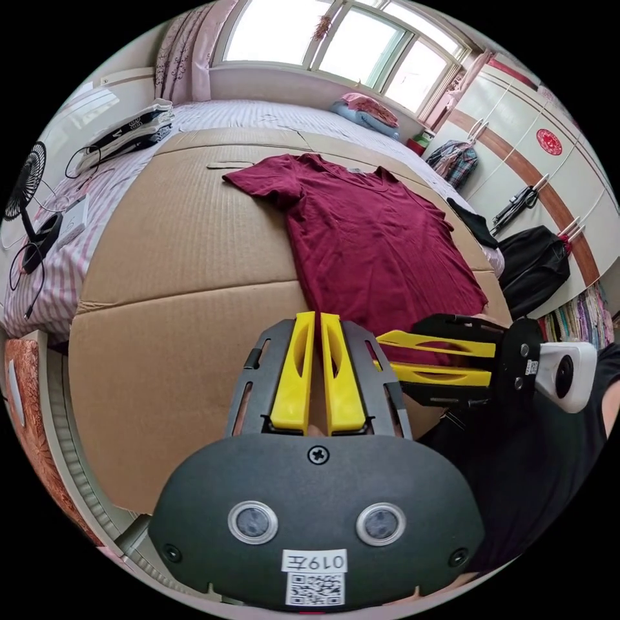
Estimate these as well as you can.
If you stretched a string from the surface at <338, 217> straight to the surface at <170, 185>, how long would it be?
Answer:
39.1 cm
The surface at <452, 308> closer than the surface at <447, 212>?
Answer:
Yes
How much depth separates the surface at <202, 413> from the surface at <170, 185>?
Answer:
10.8 cm
